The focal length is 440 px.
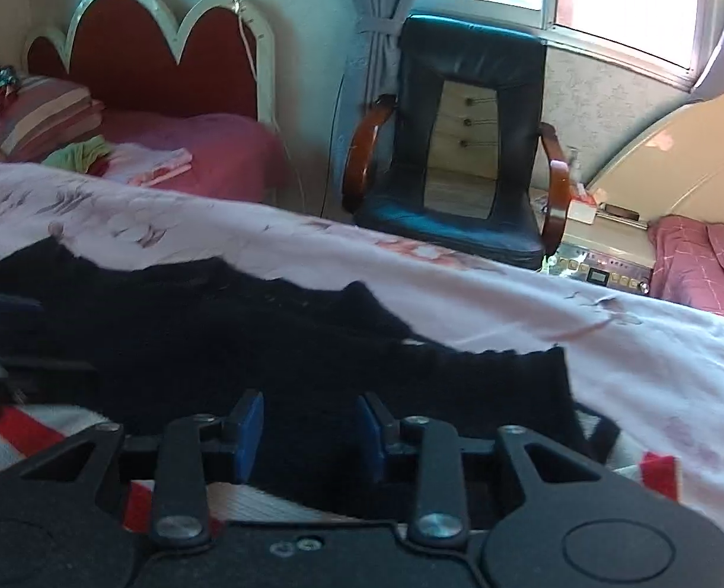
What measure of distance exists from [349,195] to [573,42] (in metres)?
0.913

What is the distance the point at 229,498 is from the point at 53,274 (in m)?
0.203

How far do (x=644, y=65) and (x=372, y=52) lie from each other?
0.907 m

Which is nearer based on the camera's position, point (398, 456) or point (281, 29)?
point (398, 456)

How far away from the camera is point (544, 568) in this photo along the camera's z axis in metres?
0.049

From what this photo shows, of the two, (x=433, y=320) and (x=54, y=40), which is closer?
(x=433, y=320)

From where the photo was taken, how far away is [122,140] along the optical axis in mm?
1296

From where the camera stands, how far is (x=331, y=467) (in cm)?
16.8

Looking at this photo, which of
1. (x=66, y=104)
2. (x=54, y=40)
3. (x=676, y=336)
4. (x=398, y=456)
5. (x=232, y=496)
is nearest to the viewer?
(x=398, y=456)

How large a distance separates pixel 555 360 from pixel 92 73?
2.077 meters

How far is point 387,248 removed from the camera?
313 mm

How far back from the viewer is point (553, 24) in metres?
1.137

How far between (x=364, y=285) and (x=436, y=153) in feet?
3.755

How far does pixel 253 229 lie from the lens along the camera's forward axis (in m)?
0.307

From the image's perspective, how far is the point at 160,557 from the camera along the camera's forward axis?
0.048 m

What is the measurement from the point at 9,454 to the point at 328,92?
1.515 metres

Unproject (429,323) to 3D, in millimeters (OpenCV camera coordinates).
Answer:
(39, 17, 252)

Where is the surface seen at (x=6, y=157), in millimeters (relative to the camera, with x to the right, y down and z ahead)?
(-1219, -490, 1114)

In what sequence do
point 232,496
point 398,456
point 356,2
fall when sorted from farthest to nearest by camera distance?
point 356,2 → point 232,496 → point 398,456

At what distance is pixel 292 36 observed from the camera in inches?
52.90

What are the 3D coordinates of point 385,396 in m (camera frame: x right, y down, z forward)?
(0.012, 0.048, 0.204)

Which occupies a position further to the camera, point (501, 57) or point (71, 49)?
point (71, 49)

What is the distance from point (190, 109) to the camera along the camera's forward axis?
151.9 cm
